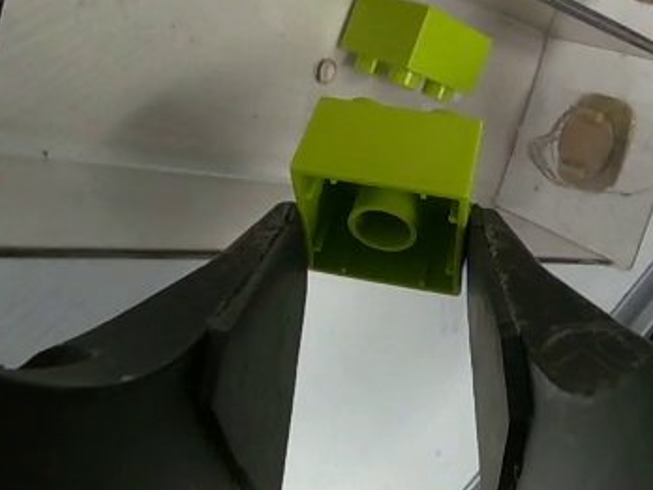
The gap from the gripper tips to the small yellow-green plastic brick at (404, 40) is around 8.0 centimeters.
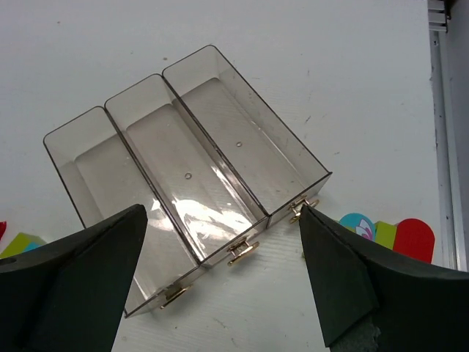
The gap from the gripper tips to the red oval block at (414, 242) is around 24.5 centimeters.
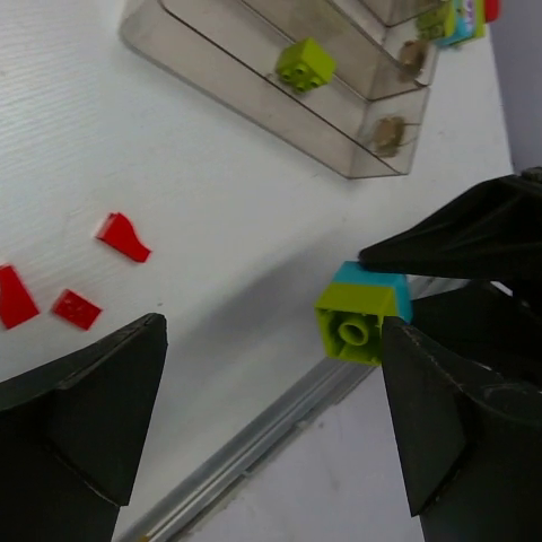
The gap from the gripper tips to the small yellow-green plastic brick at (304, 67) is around 25.5 centimeters.
